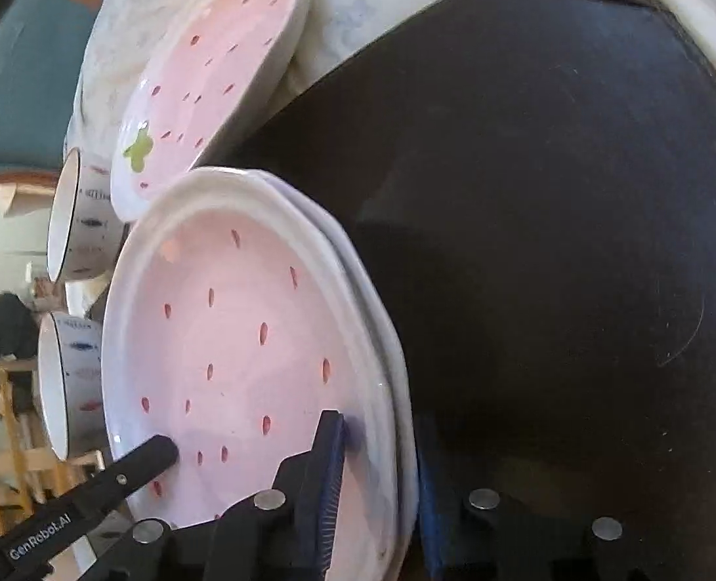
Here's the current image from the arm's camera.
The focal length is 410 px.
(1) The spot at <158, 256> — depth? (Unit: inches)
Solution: Its depth is about 7.1 inches.
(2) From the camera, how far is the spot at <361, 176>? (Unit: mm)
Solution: 140 millimeters or so.
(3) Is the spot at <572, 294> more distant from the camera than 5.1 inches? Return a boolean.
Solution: false
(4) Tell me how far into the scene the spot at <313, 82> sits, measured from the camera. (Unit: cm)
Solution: It's about 16.1 centimeters away.
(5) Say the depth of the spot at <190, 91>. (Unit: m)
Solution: The camera is 0.233 meters from the spot at <190, 91>.
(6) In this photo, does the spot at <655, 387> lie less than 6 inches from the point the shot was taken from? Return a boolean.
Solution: true
